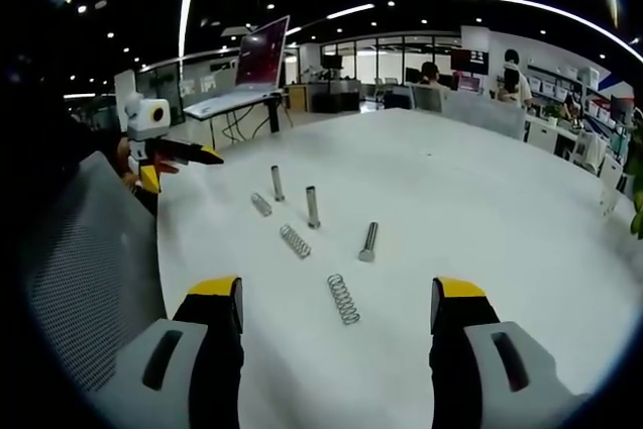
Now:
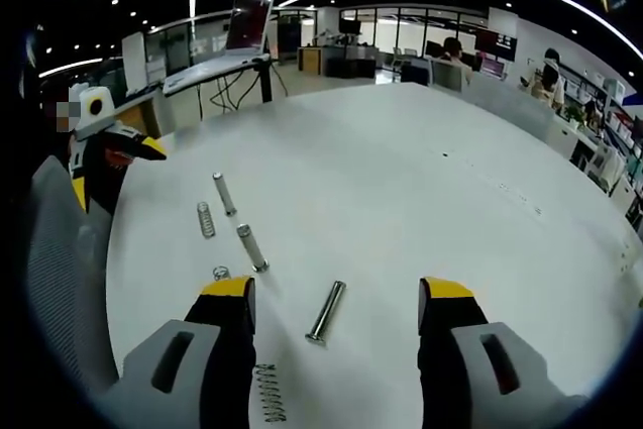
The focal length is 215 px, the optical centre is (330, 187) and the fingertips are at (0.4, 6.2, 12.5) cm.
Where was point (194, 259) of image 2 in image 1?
[256, 239]
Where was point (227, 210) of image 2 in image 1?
[278, 197]
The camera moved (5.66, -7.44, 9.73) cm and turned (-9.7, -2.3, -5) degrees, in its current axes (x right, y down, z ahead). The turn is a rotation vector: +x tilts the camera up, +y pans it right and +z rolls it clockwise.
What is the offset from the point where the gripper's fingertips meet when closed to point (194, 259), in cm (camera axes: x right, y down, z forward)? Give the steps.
Same point in image 1: (256, 239)
Lens distortion: too large to triangulate
Estimated depth ≈ 18.9 cm
Right of the camera ≈ -14.7 cm
Down from the camera ≈ 7.9 cm
From the fingertips = (right, down, depth) - fingertips = (-14.7, 7.9, 18.9) - (0.4, 6.2, 12.5) = (-15.1, 1.7, 6.4) cm
If I closed now, would that point be between the fingertips? no
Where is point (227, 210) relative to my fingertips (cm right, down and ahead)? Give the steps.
Same point in image 1: (278, 197)
Lens distortion: too large to triangulate
Estimated depth ≈ 24.0 cm
Right of the camera ≈ -12.5 cm
Down from the camera ≈ 2.8 cm
From the fingertips = (right, down, depth) - fingertips = (-12.5, 2.8, 24.0) - (0.4, 6.2, 12.5) = (-12.9, -3.4, 11.5) cm
If I closed now, would that point be between the fingertips? no
